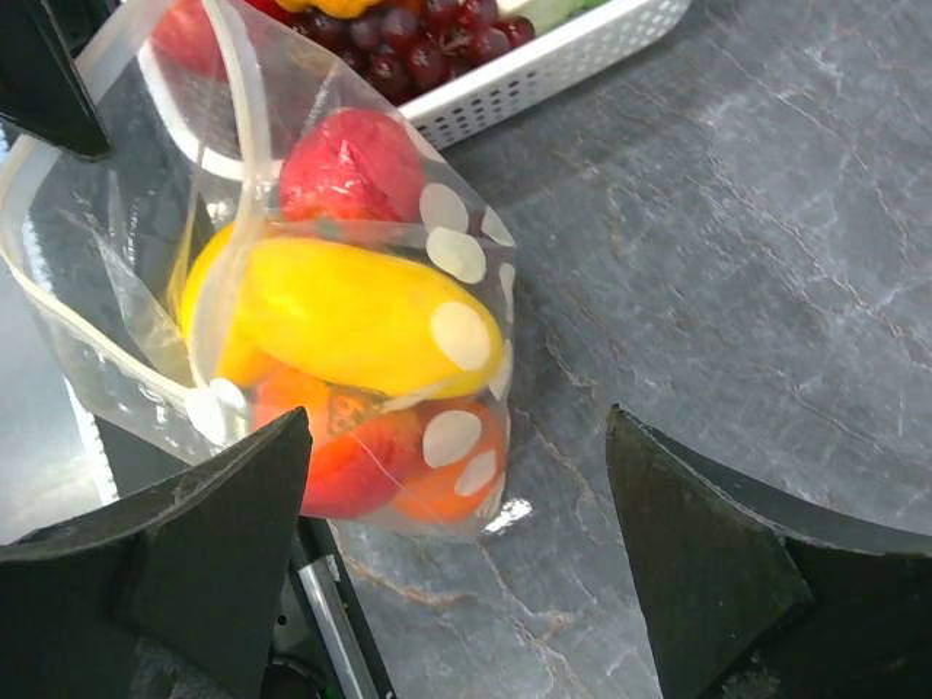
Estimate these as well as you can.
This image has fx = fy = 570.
1. Are my fingertips within 30 centimeters of the white slotted basket seen at (609, 32)? Return a boolean.
true
2. Are my fingertips within 4 centimeters of the yellow fruit seen at (354, 316)? Return a boolean.
false
